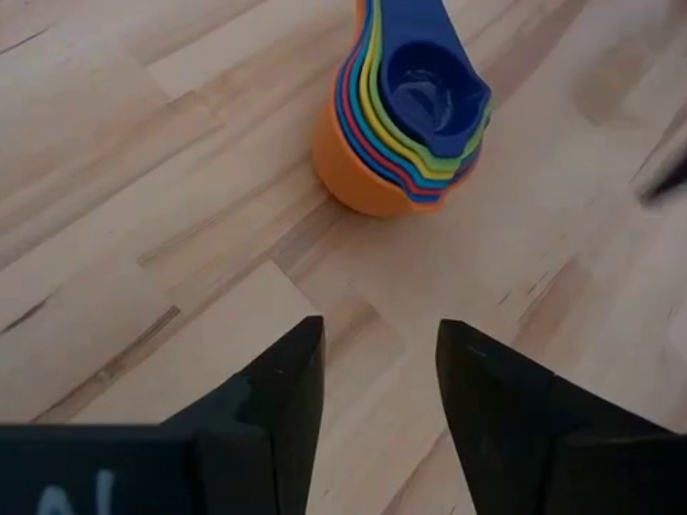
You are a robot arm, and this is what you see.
(1) How much further from the lens than pixel column 394, row 369 is pixel column 667, row 50? (Unit: centimetres) A rough figure will do. Say it as you would aloud.
Solution: sixteen centimetres
(2) what is distance of pixel column 412, row 82 to the camera
(Unit: centimetres) A rough figure will do. Say it as you would aloud.
Solution: twenty-two centimetres
(3) depth check: pixel column 149, row 42 beyond pixel column 563, row 176? Answer yes or no.
Solution: no
(4) Find the depth of pixel column 442, row 93. (Unit: centimetres) A rough figure will do. Say it as you would aloud.
Solution: twenty-three centimetres
(5) Work out how far pixel column 153, row 175 is from the camera's viewpoint. (Unit: centimetres) A rough figure will do. Say it as you would aloud.
Solution: twenty-three centimetres
